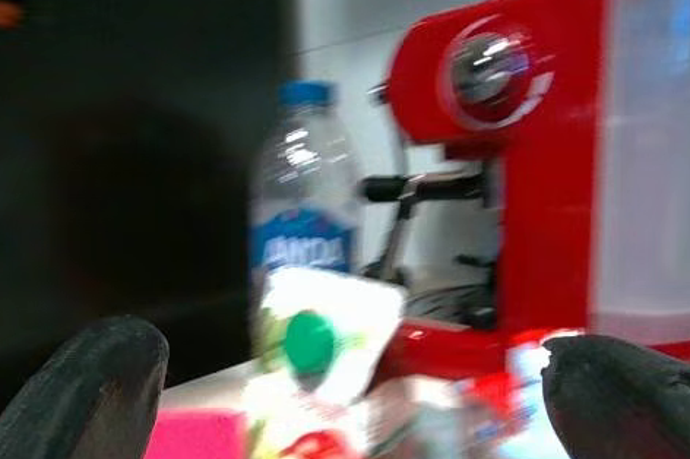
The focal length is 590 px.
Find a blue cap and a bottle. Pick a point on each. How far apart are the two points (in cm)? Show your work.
Blue cap: pixel (296, 94), depth ~ 33.8 cm
Bottle: pixel (304, 203), depth ~ 33.2 cm
Offset across the image ~ 6.5 cm
Depth offset = 33.8 - 33.2 = 0.6 cm
Total distance = sqrt(offset across the image**2 + depth offset**2) = sqrt(6.5**2 + 0.6**2) = 6.5 cm
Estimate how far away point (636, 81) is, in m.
0.348
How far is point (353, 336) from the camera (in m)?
0.263
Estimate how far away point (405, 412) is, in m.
0.283
